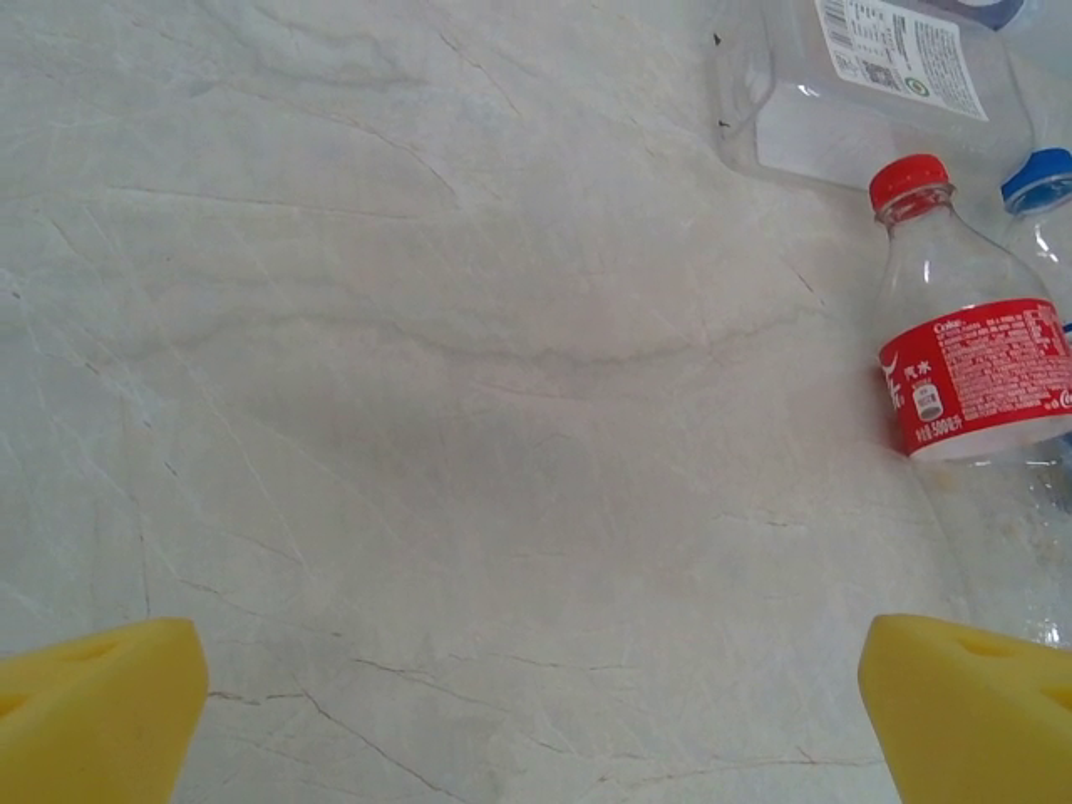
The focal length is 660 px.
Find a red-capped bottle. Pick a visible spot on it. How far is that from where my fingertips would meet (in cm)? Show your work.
Where the fingertips would meet: at (532, 652), depth ≈ 9.3 cm
Red-capped bottle: at (974, 350), depth ≈ 23.7 cm
Forward = object depth - fingertip depth = 23.7 - 9.3 = 14.4 cm
Right of the fingertips ≈ 16.2 cm
Down from the fingertips ≈ -5.5 cm
Total distance = √(forward² + right² + down²) = √(14.4² + 16.2² + (-5.5)²) = 22.4 cm
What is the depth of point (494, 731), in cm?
19.3
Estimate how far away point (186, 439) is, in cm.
19.6
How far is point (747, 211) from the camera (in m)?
0.301
